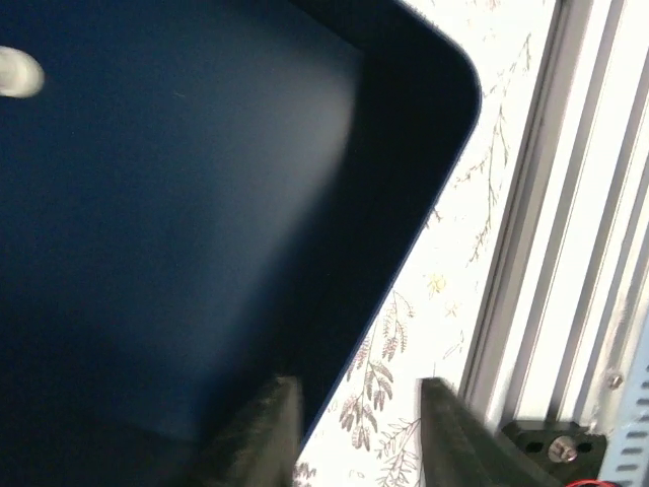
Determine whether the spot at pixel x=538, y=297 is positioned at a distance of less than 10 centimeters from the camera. No
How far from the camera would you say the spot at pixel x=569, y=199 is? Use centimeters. 21.8 centimeters
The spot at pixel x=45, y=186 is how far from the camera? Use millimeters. 167 millimeters
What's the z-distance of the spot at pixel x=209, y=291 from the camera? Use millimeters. 188 millimeters
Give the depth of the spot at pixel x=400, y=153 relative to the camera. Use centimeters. 19.5 centimeters
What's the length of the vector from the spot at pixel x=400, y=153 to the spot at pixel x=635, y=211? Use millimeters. 141 millimeters
